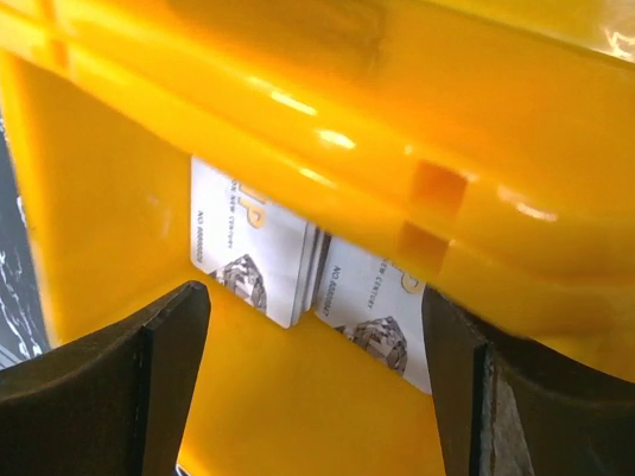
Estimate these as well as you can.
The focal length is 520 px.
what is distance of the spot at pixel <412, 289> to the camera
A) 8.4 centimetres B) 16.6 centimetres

B

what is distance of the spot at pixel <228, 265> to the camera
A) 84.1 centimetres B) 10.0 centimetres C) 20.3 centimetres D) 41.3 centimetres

C

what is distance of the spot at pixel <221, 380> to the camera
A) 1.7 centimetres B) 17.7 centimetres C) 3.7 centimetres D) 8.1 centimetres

B

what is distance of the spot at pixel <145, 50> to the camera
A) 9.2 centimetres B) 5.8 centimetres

A

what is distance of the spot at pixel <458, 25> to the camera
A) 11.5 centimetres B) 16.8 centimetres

A

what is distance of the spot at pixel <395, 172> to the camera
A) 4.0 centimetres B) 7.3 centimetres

B

